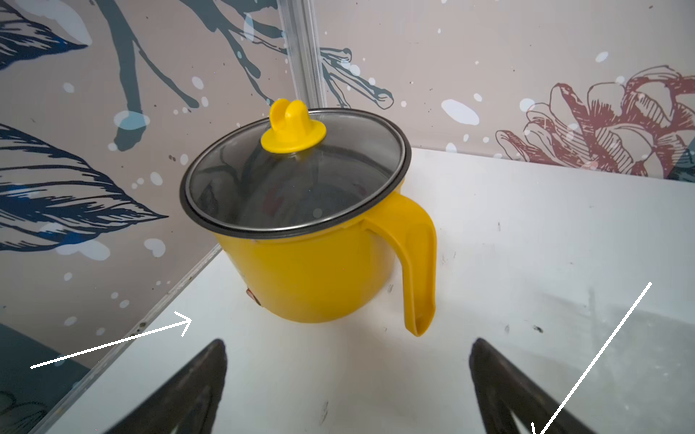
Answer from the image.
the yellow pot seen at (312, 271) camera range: 16cm
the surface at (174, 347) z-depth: 21cm
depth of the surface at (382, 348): 20cm
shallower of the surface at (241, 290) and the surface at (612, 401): the surface at (612, 401)
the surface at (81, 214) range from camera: 23cm
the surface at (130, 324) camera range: 28cm
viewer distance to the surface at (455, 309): 21cm
